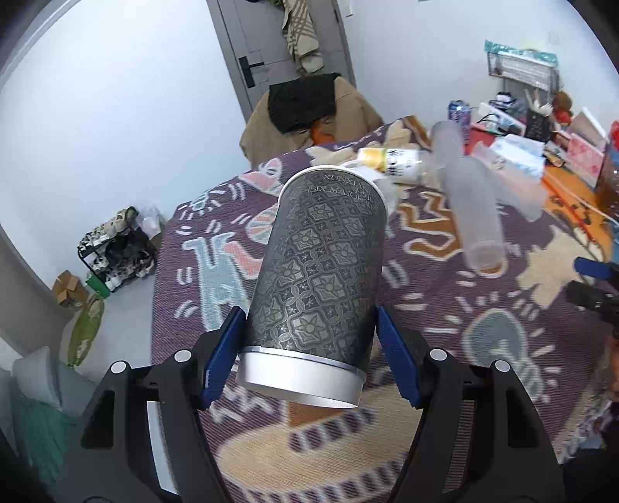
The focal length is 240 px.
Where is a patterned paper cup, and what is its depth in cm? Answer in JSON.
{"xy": [312, 310], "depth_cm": 9.3}
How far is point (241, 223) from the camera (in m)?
0.42
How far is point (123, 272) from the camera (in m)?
1.49
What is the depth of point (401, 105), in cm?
122.7
